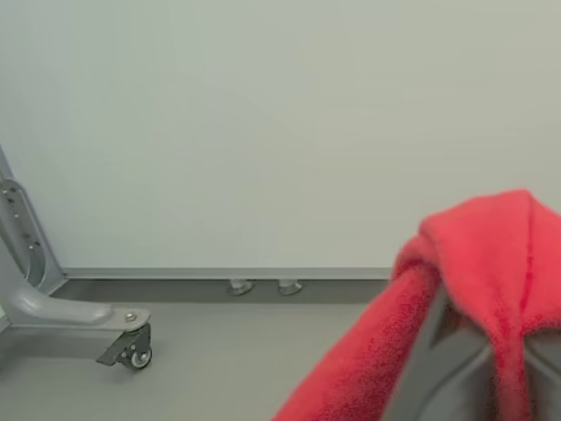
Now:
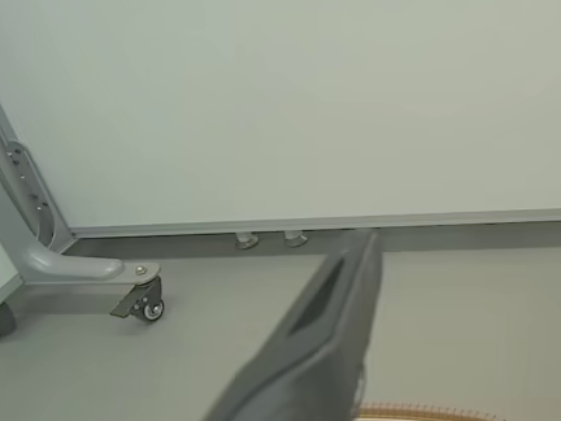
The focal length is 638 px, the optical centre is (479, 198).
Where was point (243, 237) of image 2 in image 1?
[236, 283]
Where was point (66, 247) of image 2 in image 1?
[56, 288]
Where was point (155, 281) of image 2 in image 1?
[144, 328]
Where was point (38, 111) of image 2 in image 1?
[36, 150]
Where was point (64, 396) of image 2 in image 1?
out of view
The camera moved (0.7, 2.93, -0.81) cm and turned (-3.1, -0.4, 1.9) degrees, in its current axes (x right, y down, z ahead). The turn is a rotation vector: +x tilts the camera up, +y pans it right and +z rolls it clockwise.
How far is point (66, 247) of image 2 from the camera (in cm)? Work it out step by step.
Match in image 1: (56, 288)
Lens distortion: small
Corrected for the turn = (56, 288) rotated by (3.1, 0.4, -1.9) degrees = (68, 266)
Parallax in y = 266 - 247 = 19 px
Pixels from centre = 266 - 198 = 68 px
Depth = (focal length * move down - pixels from centre * move ahead) / parallax = (638 * 2.93 - 68 * (-0.81)) / 19 = (1869.34 - (-55.08)) / 19 = 1924.42 / 19 = 101.3 cm
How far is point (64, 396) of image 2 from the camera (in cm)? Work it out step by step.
Match in image 1: out of view, so can't triangulate
Depth ~ 81.8 cm
